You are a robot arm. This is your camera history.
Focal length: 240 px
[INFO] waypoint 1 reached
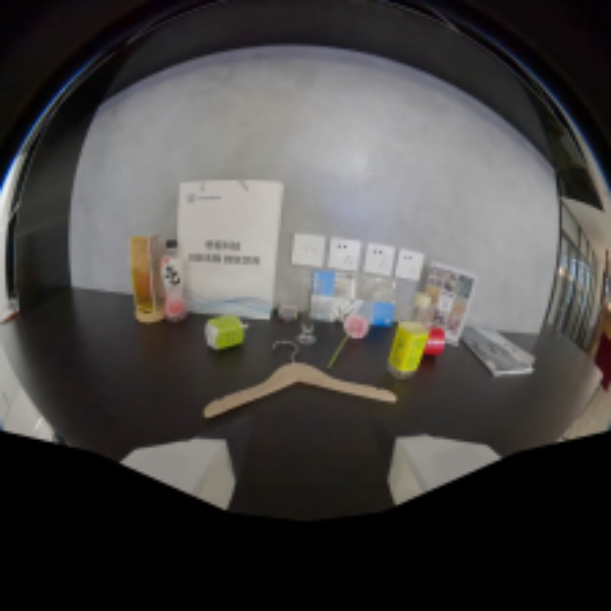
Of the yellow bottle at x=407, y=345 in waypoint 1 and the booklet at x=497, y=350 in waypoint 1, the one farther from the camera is the booklet.
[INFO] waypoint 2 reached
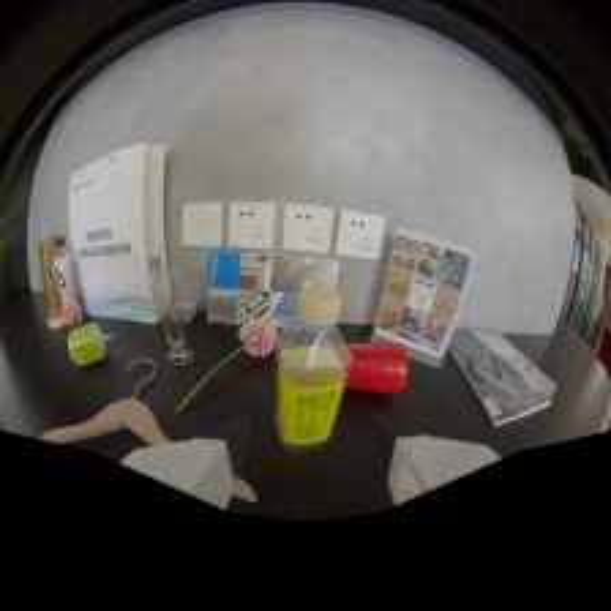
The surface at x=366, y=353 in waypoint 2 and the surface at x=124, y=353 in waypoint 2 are 39.2 centimetres apart.
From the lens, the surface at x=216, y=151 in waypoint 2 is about 35.0 centimetres away.
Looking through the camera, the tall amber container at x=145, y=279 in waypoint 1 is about 49.9 centimetres away.
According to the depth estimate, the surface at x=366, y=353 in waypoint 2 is 29.9 centimetres from the camera.
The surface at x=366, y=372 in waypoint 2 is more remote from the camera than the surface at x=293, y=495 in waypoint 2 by 11.6 centimetres.
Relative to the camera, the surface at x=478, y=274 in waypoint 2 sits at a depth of 44.8 centimetres.
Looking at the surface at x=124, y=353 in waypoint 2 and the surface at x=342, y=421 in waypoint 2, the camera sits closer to the surface at x=342, y=421 in waypoint 2.
